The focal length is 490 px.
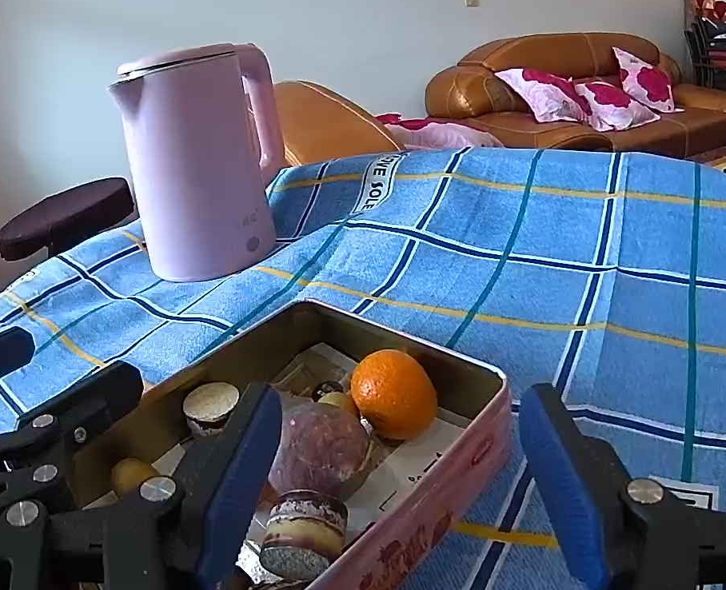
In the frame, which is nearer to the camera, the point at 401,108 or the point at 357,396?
the point at 357,396

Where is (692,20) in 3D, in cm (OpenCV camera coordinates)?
(263.7, -219.9, 284.0)

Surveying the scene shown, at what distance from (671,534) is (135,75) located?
0.465 m

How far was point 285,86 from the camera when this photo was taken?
132.7cm

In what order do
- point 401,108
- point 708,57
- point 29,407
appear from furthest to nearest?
point 708,57
point 401,108
point 29,407

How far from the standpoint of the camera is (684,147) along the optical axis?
2122 mm

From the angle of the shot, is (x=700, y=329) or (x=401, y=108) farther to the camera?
(x=401, y=108)

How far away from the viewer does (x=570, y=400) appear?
24.4 centimetres

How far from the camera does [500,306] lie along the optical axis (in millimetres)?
340

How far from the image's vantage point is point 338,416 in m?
0.212

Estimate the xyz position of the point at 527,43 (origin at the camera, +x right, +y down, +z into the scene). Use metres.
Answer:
(0.907, -1.405, 2.379)

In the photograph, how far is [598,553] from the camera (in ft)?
0.221

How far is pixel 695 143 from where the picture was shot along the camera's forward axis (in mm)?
2162

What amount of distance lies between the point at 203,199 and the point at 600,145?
1.980 meters

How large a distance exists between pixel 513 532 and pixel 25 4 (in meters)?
2.509

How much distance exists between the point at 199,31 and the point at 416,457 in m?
2.279

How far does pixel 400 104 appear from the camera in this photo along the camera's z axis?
248.9 centimetres

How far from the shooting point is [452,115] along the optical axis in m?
2.343

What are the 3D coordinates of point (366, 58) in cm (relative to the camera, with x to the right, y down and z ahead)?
(0.5, -120.9, 231.7)

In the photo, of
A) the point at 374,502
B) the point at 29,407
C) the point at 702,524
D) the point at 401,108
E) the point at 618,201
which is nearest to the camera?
the point at 702,524

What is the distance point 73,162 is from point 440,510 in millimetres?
2328

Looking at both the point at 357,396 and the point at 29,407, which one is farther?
the point at 29,407

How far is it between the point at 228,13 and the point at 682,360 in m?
2.333
